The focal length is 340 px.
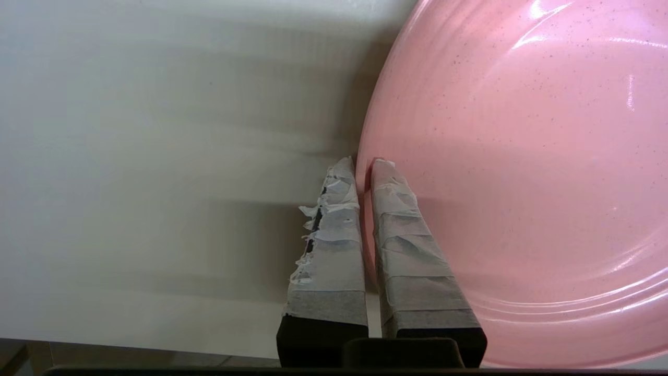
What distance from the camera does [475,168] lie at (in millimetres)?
166

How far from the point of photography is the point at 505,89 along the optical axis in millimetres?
152

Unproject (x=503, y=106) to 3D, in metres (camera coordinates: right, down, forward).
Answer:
(0.078, -0.040, 0.155)

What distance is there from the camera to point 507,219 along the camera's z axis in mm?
177

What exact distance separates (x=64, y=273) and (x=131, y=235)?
4.5 centimetres

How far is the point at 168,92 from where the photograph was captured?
0.131 m

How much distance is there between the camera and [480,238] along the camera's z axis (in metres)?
0.181

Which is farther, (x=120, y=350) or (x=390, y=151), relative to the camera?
(x=120, y=350)

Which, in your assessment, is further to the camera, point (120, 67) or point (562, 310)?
point (562, 310)

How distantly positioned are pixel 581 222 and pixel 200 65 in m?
0.200

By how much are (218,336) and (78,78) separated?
0.467 ft

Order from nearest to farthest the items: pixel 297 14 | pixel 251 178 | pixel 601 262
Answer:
1. pixel 297 14
2. pixel 251 178
3. pixel 601 262

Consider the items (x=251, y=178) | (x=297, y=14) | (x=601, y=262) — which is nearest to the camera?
(x=297, y=14)

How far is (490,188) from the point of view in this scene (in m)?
0.171

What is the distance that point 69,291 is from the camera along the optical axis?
17.3 centimetres

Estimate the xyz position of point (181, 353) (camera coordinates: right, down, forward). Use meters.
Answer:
(-0.088, 0.093, 0.194)

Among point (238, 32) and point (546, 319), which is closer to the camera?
point (238, 32)

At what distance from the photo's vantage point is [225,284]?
174 millimetres

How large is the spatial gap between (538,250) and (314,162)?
13.4 centimetres

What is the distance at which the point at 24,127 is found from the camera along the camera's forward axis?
13.5 centimetres

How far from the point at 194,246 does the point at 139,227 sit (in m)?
0.026

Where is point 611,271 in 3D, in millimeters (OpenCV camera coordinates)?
(156, 45, 188)
